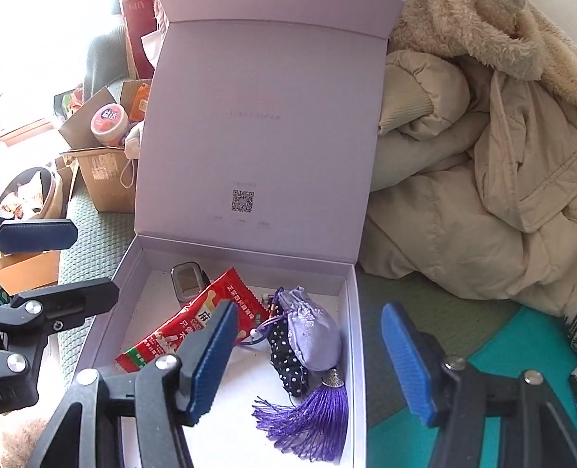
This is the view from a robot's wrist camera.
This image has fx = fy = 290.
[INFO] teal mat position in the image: <498, 340>
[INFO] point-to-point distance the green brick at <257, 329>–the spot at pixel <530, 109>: green brick not visible
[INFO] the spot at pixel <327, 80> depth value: 23.0 centimetres
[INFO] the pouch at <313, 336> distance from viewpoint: 21.9 centimetres
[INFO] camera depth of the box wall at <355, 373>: 20.1 centimetres
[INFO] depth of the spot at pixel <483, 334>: 27.6 centimetres
